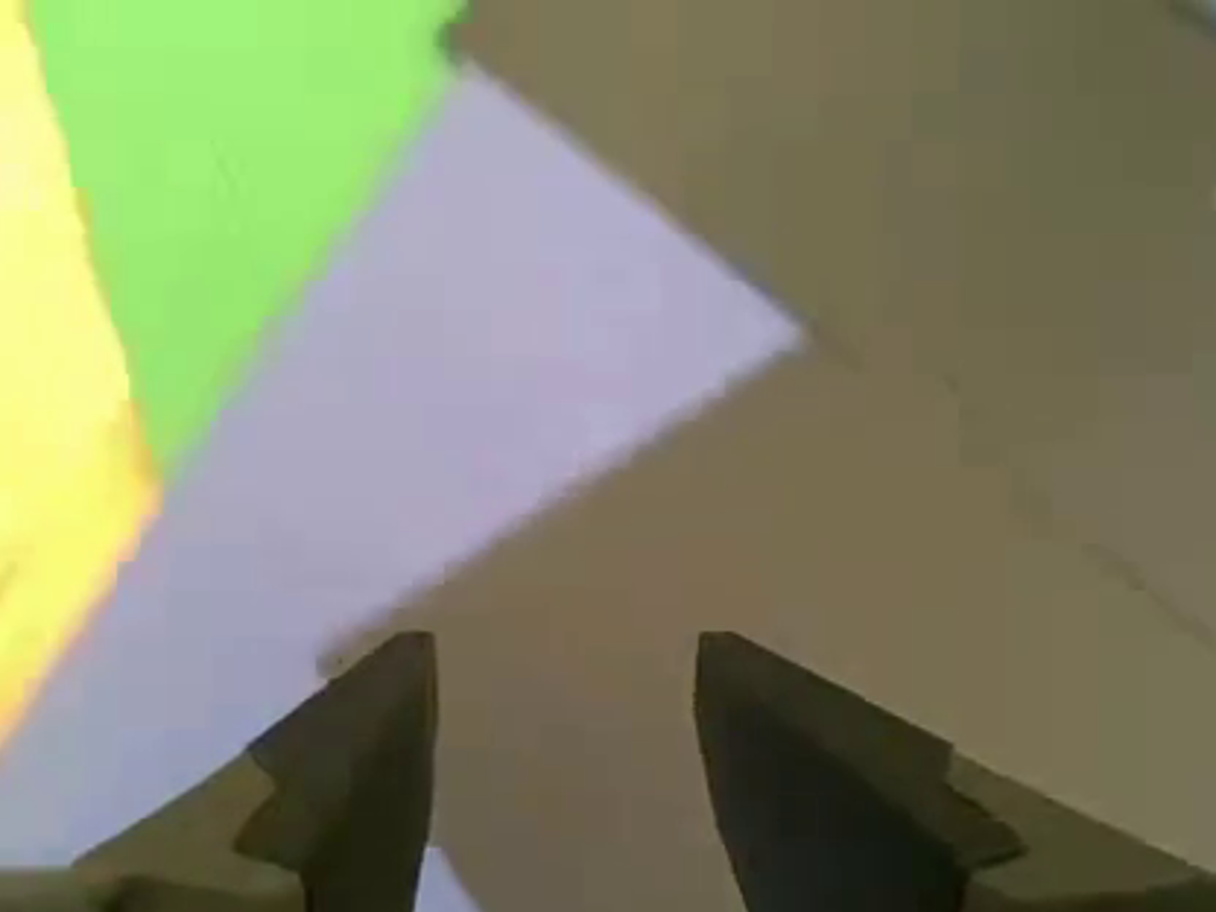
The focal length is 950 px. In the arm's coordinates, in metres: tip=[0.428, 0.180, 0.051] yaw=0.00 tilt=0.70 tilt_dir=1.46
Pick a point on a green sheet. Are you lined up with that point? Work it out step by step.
Green sheet: at (241, 103)
Where the gripper would land, going straight down: (519, 744)
Offset right in the image ~ -0.056 m
Offset up in the image ~ 0.124 m
Image right, in the arm's axes = (cos(yaw), sin(yaw)) = (cos(0.00), sin(0.00)) = (1.000, 0.000)
Image up, in the arm's axes = (-sin(yaw), cos(yaw)) = (0.000, 1.000)
Move = offset right * image right + offset up * image up = -0.056 * (1.000, 0.000) + 0.124 * (0.000, 1.000) = (-0.056, 0.124) m
Target = tip + move = (0.428, 0.180) + (-0.056, 0.124) = (0.372, 0.304) m
Distance to move = sqrt((-0.056)**2 + 0.124**2) = 0.136 m
Lined up (within 0.02 m)? 0.136 >= 0.02, so no
